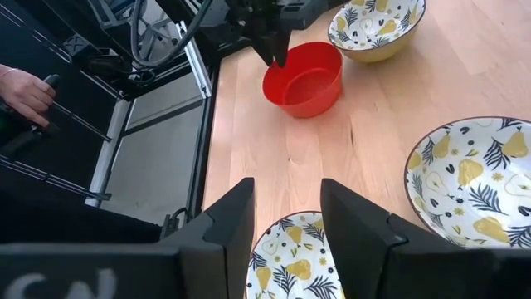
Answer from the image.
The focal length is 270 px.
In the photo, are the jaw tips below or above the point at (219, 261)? In the photo, the jaw tips are above the point at (219, 261).
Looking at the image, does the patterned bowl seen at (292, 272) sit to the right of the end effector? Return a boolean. true
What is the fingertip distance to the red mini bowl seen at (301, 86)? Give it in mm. About 365 mm.
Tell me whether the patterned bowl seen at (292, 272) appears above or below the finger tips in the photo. The patterned bowl seen at (292, 272) appears below the finger tips in the photo.
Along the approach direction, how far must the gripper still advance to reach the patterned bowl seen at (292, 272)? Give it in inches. The patterned bowl seen at (292, 272): 5 in.
